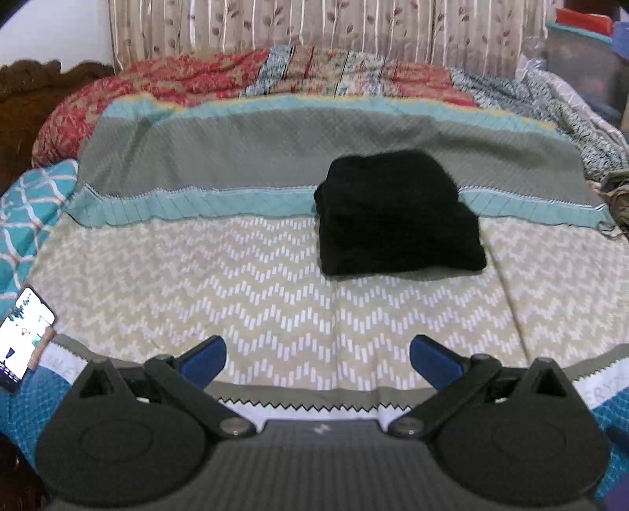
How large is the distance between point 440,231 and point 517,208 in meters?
0.252

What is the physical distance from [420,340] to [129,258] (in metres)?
0.445

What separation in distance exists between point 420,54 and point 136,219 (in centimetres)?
127.0

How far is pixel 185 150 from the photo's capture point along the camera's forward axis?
56.5 centimetres

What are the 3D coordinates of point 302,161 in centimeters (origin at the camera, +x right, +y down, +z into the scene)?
(-3.9, -21.9, 56.2)

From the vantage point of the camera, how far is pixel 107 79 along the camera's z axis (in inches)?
25.63

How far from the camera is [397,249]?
0.333 m

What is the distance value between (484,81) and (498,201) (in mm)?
790

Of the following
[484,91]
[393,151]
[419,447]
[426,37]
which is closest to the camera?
[419,447]

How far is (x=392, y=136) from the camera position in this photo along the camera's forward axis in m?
0.570

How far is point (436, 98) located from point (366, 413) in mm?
757

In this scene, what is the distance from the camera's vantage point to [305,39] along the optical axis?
940mm

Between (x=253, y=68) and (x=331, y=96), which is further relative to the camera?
(x=253, y=68)

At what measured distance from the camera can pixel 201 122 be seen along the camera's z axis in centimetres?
59.3

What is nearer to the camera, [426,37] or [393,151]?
[393,151]

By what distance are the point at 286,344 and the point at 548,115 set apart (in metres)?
1.089

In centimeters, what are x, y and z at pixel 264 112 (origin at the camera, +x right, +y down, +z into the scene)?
(-13.1, -35.7, 58.7)

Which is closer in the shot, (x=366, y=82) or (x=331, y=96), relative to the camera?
(x=331, y=96)

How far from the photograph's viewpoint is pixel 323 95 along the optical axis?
0.620m

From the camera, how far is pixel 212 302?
32.1cm

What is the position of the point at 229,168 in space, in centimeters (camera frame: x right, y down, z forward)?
(-18.8, -20.5, 54.9)

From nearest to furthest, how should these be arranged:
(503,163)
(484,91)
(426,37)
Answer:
(503,163) < (484,91) < (426,37)

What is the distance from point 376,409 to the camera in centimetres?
23.6
